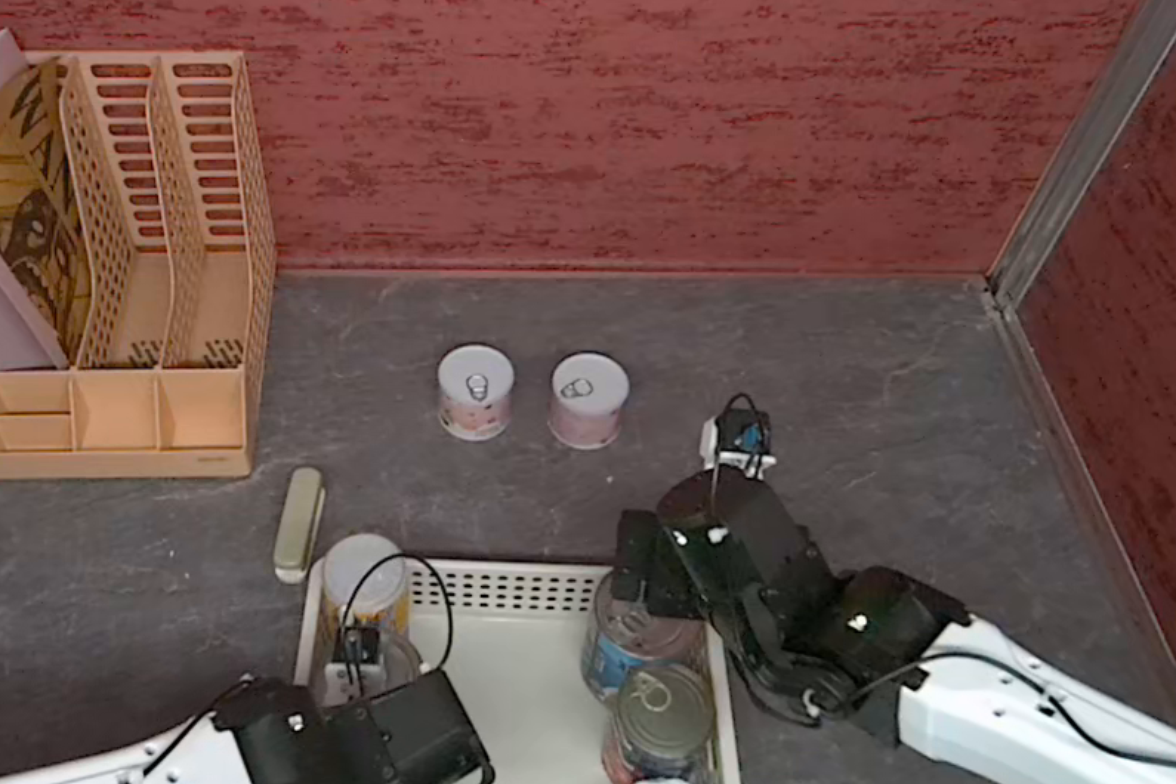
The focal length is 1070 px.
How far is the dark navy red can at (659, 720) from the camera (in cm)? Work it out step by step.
Edge pixels: (659, 663), (659, 778)
True size ~ 8.3 cm
Size in the image = 778 - 663 = 115 px
Distance from the camera = focal length * true size / size in the image = 1070 * 8.3 / 115 = 77.2 cm
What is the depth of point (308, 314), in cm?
120.0
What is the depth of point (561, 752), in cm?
89.2
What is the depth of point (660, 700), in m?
0.804
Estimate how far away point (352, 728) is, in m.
0.613
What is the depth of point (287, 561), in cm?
96.8
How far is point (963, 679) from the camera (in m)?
0.528
